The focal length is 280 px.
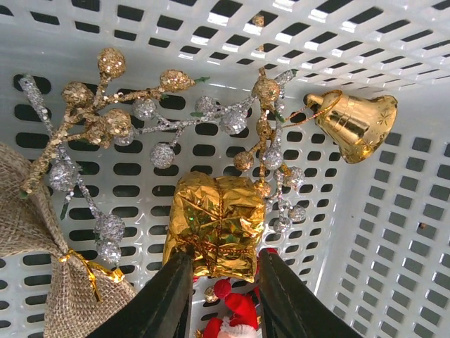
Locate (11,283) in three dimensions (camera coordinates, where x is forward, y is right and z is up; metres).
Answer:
(0.106, -0.083, -0.044)

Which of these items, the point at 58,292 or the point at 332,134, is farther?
the point at 332,134

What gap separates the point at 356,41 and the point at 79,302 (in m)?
0.133

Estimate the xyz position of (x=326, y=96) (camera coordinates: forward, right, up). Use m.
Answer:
(0.129, 0.047, 0.035)

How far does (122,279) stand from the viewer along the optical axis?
116mm

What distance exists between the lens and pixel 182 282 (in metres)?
0.076

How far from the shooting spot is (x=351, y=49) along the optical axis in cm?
8.7

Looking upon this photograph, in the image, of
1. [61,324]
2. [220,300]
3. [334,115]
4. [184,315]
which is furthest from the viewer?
[220,300]

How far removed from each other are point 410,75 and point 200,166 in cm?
9.2

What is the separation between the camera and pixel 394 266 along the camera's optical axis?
0.495 feet

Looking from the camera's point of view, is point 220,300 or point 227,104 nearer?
point 227,104

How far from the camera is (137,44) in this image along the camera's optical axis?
0.288 feet

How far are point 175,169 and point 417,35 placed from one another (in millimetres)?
94

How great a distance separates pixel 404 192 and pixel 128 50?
0.147 m

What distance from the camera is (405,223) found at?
14.6 cm

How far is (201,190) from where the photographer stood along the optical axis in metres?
0.103

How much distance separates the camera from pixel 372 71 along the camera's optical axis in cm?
10.2
